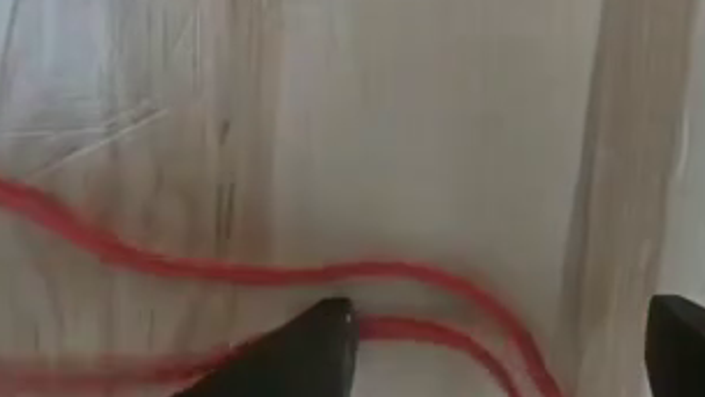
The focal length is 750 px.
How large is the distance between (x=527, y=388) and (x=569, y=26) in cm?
5.2

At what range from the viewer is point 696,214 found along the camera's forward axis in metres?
0.103

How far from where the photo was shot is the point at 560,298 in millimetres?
105

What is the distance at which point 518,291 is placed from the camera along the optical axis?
0.104m

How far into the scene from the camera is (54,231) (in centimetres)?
9.8

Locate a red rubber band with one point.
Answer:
(142, 258)

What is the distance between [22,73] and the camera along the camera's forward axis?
0.093 meters

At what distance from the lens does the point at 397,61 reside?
0.095 metres

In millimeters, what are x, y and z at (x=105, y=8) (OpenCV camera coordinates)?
(-29, -22, 92)

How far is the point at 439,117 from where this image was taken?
0.097m

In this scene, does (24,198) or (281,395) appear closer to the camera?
(281,395)

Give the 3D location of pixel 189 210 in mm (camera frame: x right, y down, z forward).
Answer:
(-20, 1, 99)

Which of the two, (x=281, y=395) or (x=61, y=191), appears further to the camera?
(x=61, y=191)

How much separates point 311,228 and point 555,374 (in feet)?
0.138

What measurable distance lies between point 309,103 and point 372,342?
34 mm

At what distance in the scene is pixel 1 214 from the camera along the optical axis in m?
0.097

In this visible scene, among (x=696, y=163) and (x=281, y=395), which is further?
(x=696, y=163)

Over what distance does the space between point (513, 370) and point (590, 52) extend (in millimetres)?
46
